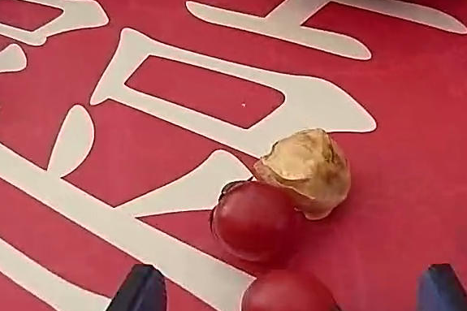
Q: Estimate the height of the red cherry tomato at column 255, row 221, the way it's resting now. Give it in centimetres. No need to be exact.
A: 2
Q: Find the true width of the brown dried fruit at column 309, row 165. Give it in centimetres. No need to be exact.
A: 3
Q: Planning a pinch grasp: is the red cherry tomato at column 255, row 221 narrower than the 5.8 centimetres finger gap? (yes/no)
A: yes
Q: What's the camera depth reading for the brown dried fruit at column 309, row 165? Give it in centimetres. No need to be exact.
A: 14
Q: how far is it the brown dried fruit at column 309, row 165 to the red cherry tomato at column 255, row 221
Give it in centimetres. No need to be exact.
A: 2
